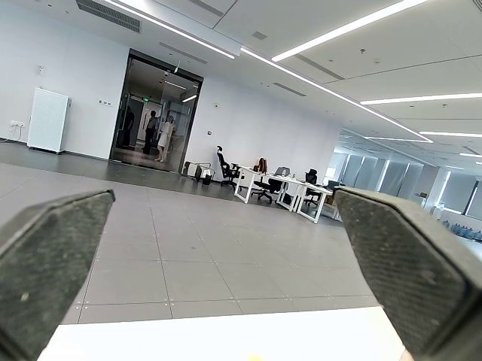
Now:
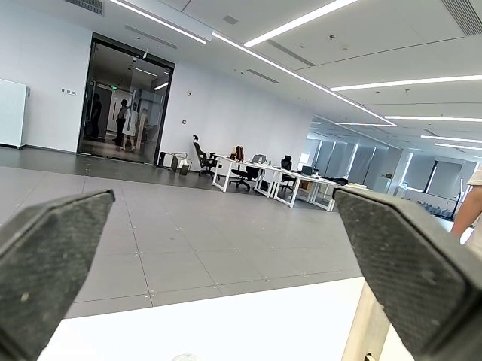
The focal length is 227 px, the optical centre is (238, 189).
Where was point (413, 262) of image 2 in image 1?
on the gripper
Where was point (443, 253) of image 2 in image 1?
on the gripper
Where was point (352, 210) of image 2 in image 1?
on the gripper
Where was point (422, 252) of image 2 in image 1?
on the gripper
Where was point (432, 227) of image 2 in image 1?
on the gripper
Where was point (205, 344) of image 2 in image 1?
out of view
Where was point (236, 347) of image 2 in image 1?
out of view
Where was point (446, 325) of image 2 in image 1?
on the gripper
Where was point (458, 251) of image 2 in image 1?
on the gripper
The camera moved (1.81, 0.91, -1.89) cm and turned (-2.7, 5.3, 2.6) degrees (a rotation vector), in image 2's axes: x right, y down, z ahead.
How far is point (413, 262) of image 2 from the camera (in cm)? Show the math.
In image 1: it moves with the camera, so can't triangulate
Depth ≈ 6.6 cm
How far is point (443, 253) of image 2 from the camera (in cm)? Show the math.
In image 1: it moves with the camera, so can't triangulate
Depth ≈ 6.0 cm
